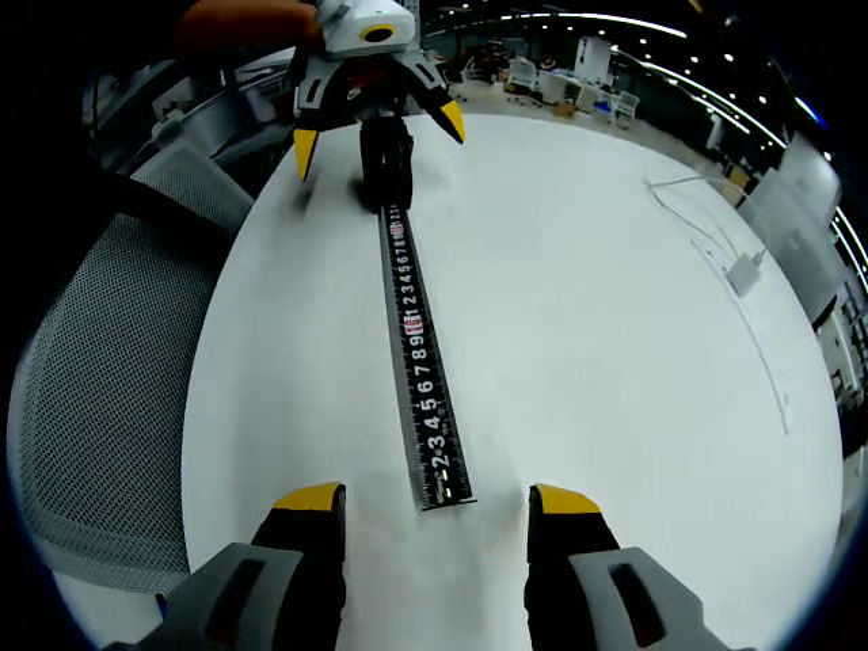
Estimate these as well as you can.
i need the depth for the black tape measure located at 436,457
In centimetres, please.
13.4 cm
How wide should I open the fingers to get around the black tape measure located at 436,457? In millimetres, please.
26 mm
